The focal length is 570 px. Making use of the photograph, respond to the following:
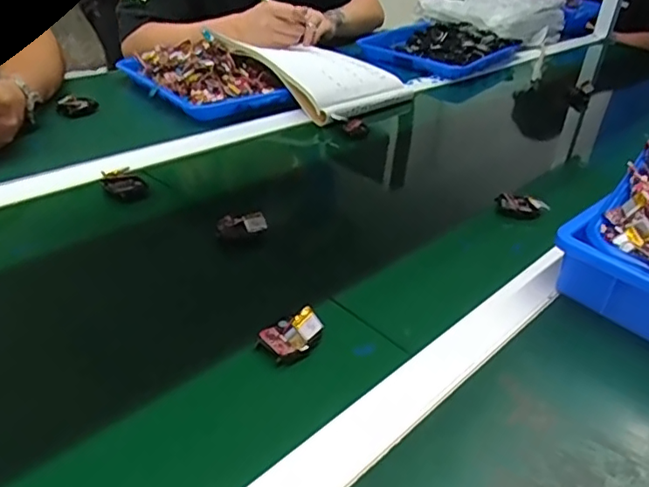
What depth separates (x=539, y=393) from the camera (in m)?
0.419

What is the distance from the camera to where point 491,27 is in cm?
126.4

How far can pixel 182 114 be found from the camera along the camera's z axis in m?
0.812

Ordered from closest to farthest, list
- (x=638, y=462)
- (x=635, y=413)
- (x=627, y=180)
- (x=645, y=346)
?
1. (x=638, y=462)
2. (x=635, y=413)
3. (x=645, y=346)
4. (x=627, y=180)

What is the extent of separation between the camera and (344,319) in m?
0.473

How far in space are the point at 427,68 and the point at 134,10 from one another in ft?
1.799

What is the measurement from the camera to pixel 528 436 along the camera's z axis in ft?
1.258

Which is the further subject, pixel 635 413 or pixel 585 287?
pixel 585 287

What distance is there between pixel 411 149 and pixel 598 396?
6.799 feet

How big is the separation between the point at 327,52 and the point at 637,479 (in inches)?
32.97

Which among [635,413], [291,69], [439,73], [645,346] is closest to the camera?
[635,413]

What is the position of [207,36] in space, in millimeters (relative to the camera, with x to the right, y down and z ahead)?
(-179, -319, 898)

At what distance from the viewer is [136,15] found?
1.081 m

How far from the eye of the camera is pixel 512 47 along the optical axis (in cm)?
121.7

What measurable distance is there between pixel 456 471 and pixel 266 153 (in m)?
1.104

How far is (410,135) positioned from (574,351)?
1947 mm

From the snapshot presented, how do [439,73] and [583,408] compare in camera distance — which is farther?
[439,73]

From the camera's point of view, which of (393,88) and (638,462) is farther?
(393,88)

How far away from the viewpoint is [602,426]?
399mm

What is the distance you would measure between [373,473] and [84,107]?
2.117 feet

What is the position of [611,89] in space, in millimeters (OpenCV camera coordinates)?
(938, -504, 1804)

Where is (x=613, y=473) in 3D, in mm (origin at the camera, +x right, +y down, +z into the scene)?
(190, 151, 365)

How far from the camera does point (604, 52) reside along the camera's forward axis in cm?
151.7
